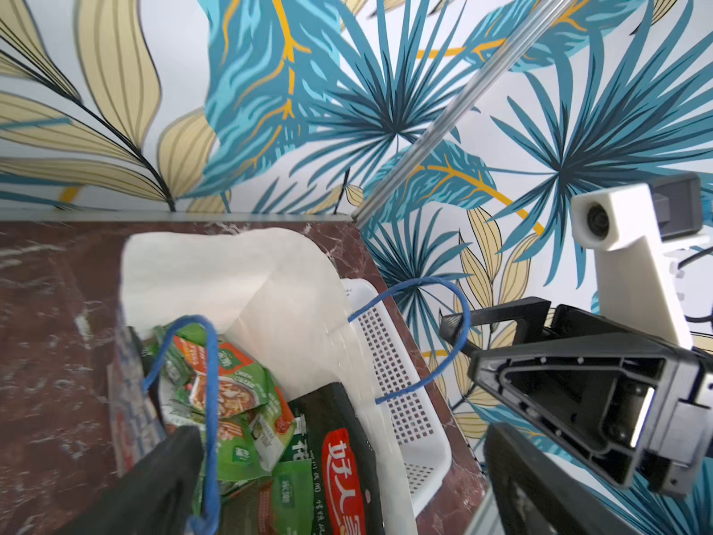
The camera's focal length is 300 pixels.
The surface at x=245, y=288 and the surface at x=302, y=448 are 18 cm apart.
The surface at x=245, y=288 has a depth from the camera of 36 cm.
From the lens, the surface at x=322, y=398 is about 32 cm away.
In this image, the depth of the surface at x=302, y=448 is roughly 34 cm.
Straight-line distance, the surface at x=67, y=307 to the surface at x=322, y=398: 36 cm.
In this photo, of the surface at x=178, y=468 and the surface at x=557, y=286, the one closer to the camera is the surface at x=178, y=468.
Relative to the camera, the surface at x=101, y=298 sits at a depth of 41 cm.
